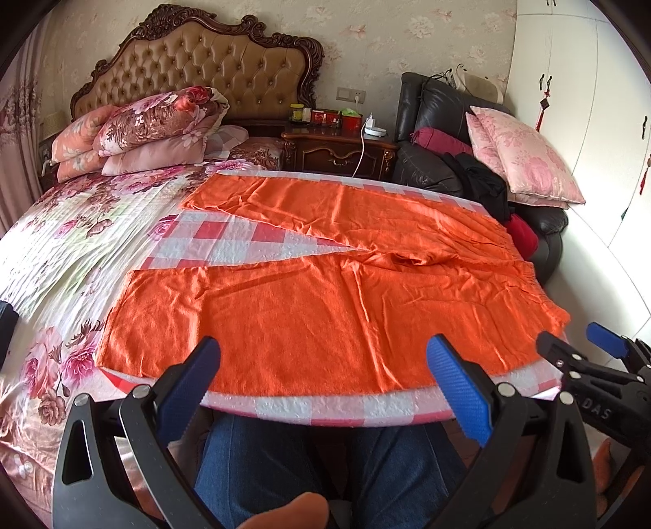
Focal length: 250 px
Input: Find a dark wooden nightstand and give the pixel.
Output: (338,151)
